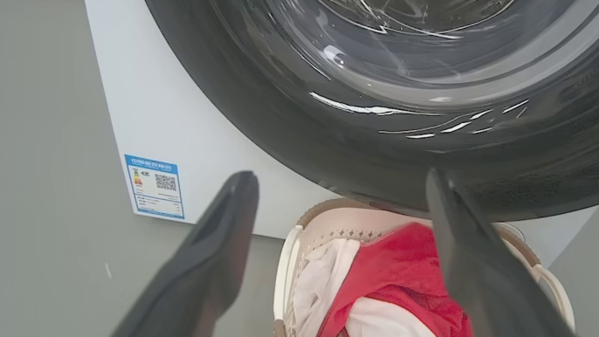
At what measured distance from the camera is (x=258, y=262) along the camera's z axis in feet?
1.937

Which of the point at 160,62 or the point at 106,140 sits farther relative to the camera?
the point at 106,140

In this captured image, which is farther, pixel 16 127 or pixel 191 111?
pixel 16 127

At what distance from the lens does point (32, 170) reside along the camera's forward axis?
0.642 metres

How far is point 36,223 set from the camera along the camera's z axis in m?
0.586

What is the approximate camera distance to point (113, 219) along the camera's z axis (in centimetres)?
61.0

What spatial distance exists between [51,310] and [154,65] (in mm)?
308

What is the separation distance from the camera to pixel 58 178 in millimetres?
640

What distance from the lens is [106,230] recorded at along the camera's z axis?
1.960ft

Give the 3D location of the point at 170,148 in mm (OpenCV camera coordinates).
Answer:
(-155, -25, 529)

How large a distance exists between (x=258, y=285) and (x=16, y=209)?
340 millimetres

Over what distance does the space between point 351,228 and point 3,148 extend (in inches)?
20.92

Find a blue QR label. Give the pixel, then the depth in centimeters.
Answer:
(154, 186), 57.9 centimeters

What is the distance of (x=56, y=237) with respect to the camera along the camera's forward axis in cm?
57.7

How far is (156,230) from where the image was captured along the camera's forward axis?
0.611m

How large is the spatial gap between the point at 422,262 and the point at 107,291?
37.6cm

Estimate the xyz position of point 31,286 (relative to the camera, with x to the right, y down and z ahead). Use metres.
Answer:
(-0.314, 0.139, 0.529)
